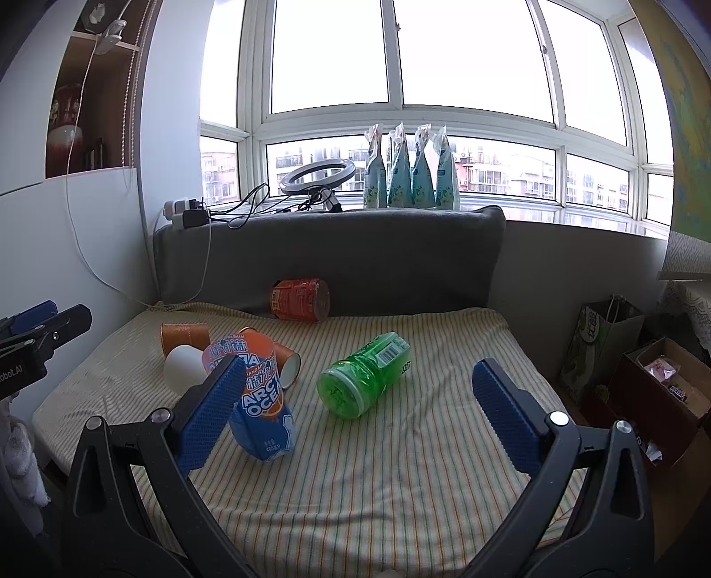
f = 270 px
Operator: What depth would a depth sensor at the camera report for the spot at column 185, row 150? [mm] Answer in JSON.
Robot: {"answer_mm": 708}
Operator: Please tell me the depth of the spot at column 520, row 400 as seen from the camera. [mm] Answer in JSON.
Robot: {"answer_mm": 72}
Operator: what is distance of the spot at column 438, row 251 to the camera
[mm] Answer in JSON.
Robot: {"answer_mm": 520}
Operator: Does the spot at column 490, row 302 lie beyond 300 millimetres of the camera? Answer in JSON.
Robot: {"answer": true}
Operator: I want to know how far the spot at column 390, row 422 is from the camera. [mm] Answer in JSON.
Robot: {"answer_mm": 278}
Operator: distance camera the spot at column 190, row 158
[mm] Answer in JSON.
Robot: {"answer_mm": 745}
